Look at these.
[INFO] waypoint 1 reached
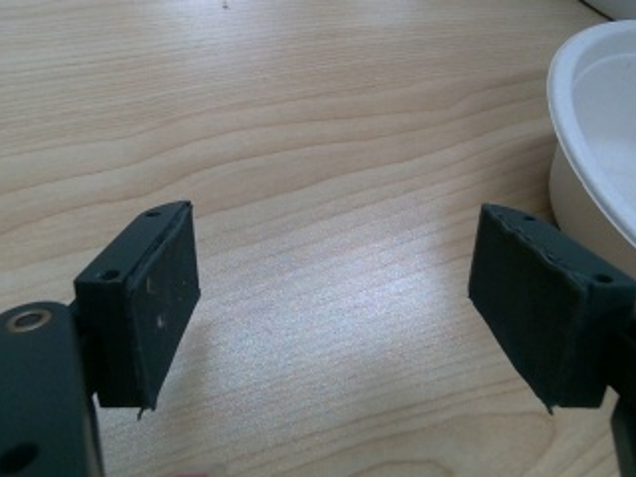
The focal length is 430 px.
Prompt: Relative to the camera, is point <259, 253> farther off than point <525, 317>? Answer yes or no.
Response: Yes.

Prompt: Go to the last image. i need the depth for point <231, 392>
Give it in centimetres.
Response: The camera is 11.8 cm from point <231, 392>.

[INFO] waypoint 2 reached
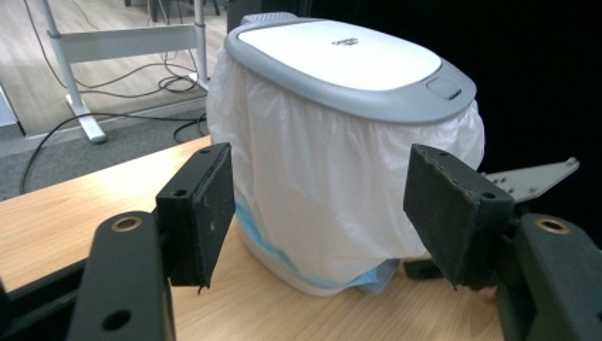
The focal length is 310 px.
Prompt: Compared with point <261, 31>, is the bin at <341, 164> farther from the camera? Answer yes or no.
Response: No.

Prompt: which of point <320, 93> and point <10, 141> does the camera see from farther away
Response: It's point <10, 141>.

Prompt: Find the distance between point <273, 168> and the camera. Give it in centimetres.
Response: 24.5 cm or so.

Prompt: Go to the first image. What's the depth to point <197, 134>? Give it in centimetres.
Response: Maybe 16.2 cm.

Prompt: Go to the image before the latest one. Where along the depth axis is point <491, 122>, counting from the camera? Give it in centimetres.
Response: Somewhere near 19.3 cm.

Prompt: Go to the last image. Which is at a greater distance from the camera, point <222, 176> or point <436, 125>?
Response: That would be point <436, 125>.

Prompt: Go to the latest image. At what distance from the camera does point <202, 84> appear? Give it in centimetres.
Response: I'd say 209.5 cm.

